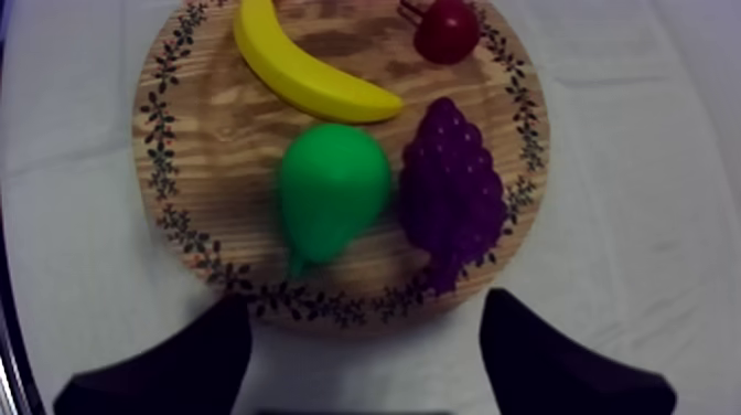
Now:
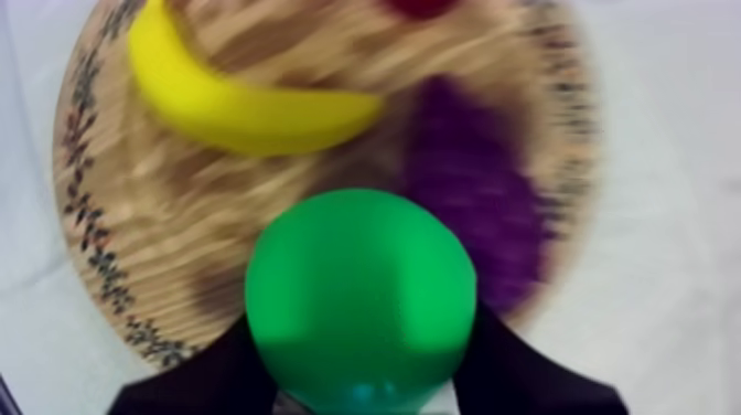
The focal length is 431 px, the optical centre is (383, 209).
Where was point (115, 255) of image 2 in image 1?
[173, 153]
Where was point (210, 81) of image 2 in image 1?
[299, 51]
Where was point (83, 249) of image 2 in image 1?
[146, 142]
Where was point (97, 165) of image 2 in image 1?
[180, 85]
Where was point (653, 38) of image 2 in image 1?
[599, 116]
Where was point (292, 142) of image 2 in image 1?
[342, 109]
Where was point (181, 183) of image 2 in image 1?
[244, 119]
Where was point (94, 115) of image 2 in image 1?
[188, 51]
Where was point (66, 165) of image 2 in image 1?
[155, 76]
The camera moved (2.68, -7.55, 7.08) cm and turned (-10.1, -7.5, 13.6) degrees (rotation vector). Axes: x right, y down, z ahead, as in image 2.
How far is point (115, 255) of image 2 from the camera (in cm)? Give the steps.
Match in image 1: (173, 153)
Lens distortion: too large to triangulate
Depth ~ 19.1 cm
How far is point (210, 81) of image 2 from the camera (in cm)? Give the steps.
Match in image 1: (299, 51)
Lens distortion: too large to triangulate
Depth ~ 16.9 cm
